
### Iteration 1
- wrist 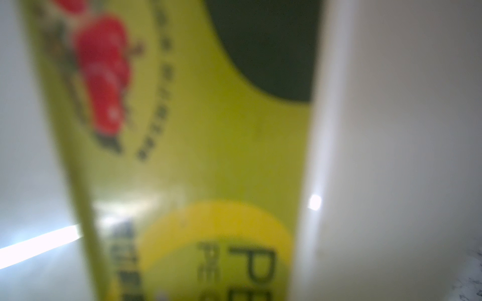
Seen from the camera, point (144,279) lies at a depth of 6.6 centimetres.
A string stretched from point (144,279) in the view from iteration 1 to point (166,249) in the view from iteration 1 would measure 1.7 centimetres.

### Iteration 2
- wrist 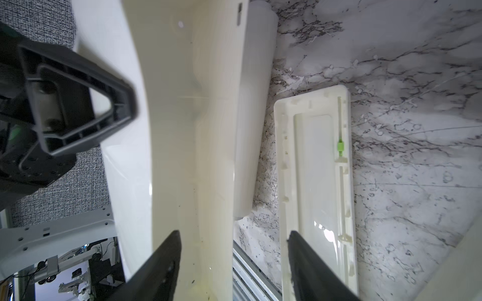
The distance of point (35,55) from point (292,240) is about 17.2 centimetres.

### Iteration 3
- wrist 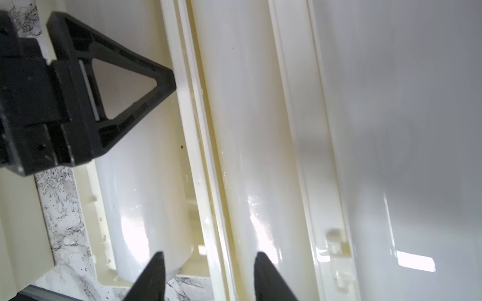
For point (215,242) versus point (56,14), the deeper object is point (215,242).
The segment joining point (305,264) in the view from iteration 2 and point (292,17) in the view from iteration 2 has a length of 30.9 centimetres.
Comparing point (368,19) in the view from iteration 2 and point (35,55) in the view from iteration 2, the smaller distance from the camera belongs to point (35,55) in the view from iteration 2.

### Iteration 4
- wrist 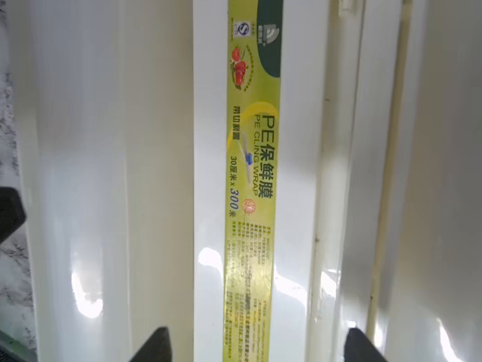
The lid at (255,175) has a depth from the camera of 12.7 centimetres.
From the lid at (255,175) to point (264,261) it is 3.5 centimetres.
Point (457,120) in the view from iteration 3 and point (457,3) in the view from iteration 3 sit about 6.0 centimetres from each other.
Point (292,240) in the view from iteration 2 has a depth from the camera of 9.0 centimetres.
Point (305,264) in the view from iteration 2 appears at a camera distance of 7.6 centimetres.
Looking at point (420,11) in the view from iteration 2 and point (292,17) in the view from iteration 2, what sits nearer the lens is point (420,11) in the view from iteration 2.
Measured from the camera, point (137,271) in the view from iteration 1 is 6.3 centimetres away.
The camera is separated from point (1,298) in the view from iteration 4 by 35.1 centimetres.
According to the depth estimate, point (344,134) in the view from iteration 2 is 21.2 centimetres from the camera.
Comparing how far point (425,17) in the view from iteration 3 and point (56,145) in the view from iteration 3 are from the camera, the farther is point (425,17) in the view from iteration 3.
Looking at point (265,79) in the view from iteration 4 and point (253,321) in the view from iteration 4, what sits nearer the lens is point (265,79) in the view from iteration 4.
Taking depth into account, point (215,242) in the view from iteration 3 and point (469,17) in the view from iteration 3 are 19.8 centimetres apart.
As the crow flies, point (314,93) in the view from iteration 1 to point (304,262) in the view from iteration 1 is 5.6 centimetres.
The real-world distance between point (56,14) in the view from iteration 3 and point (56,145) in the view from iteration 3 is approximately 6.5 centimetres.
